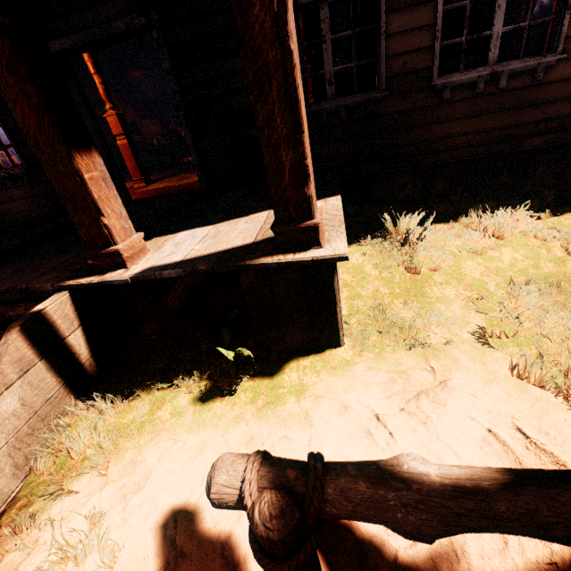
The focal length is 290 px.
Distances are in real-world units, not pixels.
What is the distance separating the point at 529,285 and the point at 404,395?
161cm

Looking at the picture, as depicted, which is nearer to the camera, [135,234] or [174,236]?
[135,234]

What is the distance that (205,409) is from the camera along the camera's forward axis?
2.24 metres

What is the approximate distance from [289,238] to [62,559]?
7.51 feet

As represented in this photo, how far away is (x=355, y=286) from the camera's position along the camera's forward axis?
2.98 meters

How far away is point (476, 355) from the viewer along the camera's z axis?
7.39 feet

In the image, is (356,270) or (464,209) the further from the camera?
(464,209)

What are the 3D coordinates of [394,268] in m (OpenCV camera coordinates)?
(1.17, -0.18, 3.07)

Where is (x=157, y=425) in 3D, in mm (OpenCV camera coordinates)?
(-989, 1086, 2209)

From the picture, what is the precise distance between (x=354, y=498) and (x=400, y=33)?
15.7ft

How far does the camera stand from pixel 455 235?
3.30m

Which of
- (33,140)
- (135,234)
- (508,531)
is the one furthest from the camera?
(135,234)

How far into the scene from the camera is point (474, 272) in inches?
117

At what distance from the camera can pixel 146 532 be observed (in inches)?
63.8

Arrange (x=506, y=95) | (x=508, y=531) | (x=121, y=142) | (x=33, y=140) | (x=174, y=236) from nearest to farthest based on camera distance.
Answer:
(x=508, y=531)
(x=33, y=140)
(x=174, y=236)
(x=506, y=95)
(x=121, y=142)

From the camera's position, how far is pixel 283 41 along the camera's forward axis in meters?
1.56

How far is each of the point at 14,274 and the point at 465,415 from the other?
411 centimetres

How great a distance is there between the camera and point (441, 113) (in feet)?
12.8

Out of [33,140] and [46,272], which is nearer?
[33,140]

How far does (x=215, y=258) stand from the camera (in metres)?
2.28

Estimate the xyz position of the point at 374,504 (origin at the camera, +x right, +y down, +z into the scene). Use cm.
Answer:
(26, 63, 82)

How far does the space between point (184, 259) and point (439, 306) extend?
235 cm

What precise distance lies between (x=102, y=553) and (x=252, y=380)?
1.30 meters
